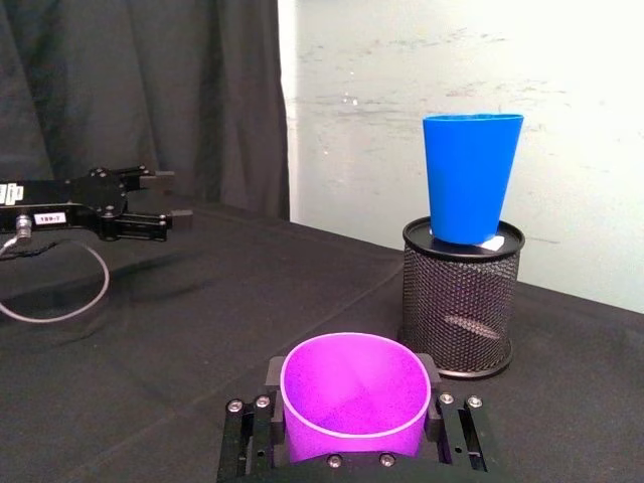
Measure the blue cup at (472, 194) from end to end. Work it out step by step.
Physical size ≈ 8.4 cm
Endpoints: (472, 115), (472, 244)
Size in the image = 244 - 115 = 129 px
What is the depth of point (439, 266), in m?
0.261
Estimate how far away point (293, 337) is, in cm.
34.2
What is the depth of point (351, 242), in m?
0.562
